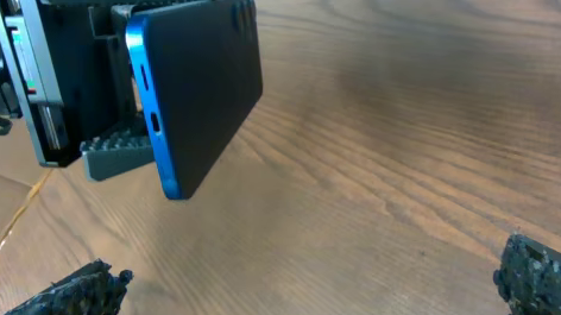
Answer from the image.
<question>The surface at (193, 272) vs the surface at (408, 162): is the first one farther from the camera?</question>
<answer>yes</answer>
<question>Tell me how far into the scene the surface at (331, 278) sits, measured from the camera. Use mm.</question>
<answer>337</answer>
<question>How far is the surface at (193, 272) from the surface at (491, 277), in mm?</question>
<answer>310</answer>
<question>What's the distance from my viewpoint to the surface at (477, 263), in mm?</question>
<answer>274</answer>
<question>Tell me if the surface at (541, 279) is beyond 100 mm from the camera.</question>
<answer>no</answer>
